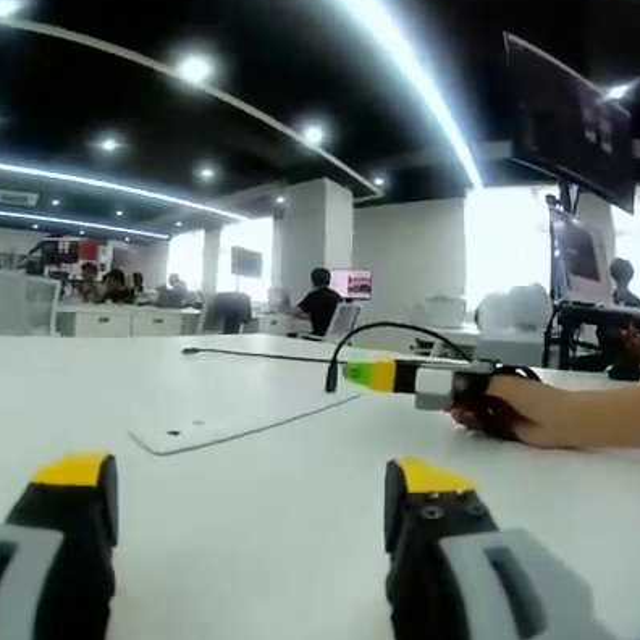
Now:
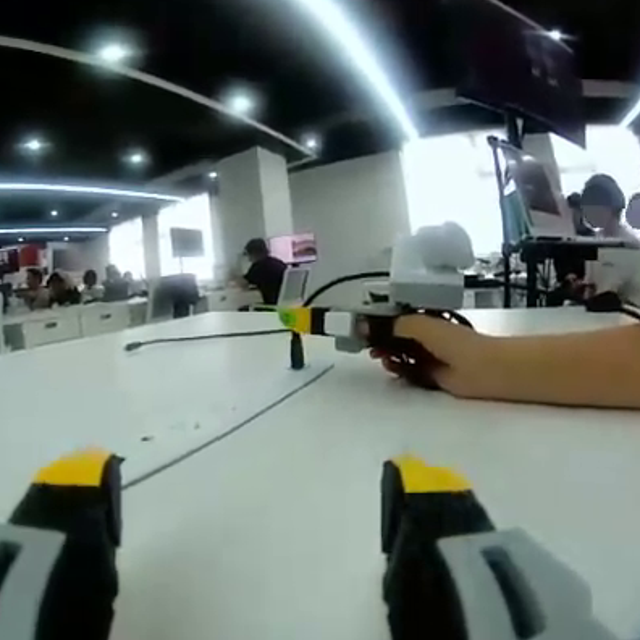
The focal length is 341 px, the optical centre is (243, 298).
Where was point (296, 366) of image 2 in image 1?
[329, 389]
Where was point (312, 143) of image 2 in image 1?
[380, 180]
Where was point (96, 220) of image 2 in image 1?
[159, 226]
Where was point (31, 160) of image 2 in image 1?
[103, 159]
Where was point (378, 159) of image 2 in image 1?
[442, 204]
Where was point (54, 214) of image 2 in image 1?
[119, 214]
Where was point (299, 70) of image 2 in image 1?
[374, 107]
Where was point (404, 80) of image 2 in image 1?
[472, 128]
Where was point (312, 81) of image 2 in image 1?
[385, 120]
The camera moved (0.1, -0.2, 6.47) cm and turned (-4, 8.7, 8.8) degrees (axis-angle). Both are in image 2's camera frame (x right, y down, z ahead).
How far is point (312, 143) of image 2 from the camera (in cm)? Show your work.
Same point in image 1: (380, 180)
Lens distortion: too large to triangulate
Estimated depth ≈ 466.8 cm
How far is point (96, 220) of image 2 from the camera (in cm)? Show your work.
Same point in image 1: (159, 226)
Lens distortion: too large to triangulate
Estimated depth ≈ 613.0 cm
